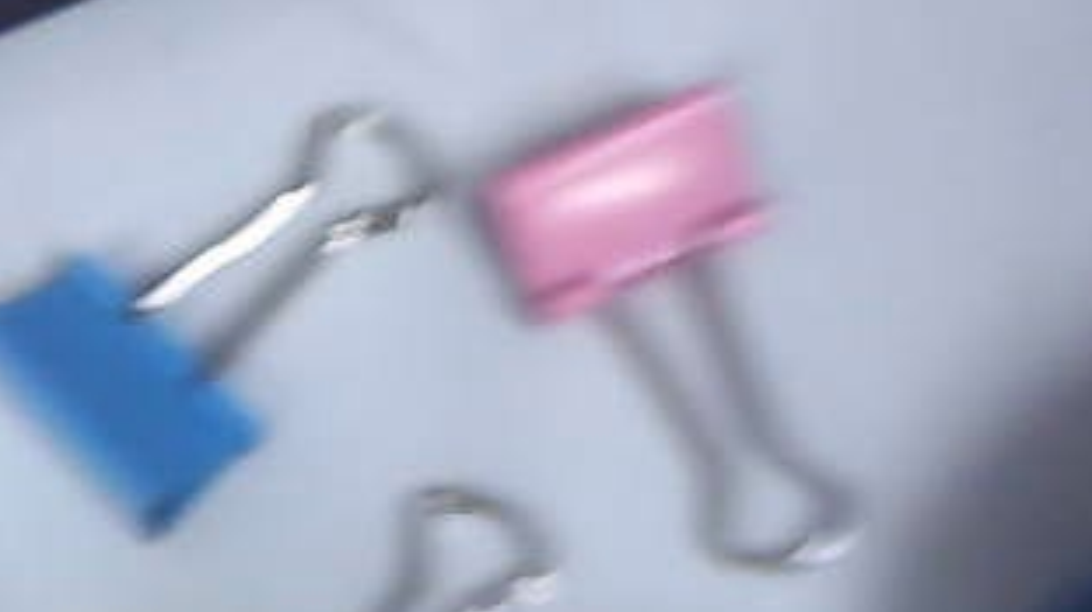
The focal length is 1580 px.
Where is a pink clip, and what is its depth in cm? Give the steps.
Position in the image: (645, 194)
Opposite edges: (505, 259), (745, 152)
Apparent span = sqrt((745 - 505)^2 + (259 - 152)^2) = 263 px
True span ≈ 2.7 cm
Distance = focal length * true span / apparent span = 1580 * 2.7 / 263 = 16.2 cm
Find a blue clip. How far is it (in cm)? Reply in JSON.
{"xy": [124, 389], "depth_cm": 15.5}
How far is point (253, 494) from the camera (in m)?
0.161
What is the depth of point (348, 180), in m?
0.167
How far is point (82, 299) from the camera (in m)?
0.158
